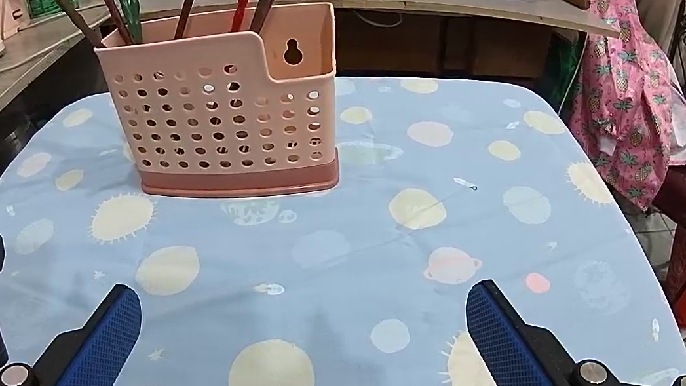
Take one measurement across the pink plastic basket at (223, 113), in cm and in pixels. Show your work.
Real size ≈ 15.9 cm
Edge pixels: (213, 12), (228, 196)
Size in pixels = √((228 − 213)² + (196 − 12)²) = 185 px
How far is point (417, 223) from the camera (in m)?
0.312
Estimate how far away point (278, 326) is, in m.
0.252
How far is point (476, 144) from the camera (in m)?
0.387
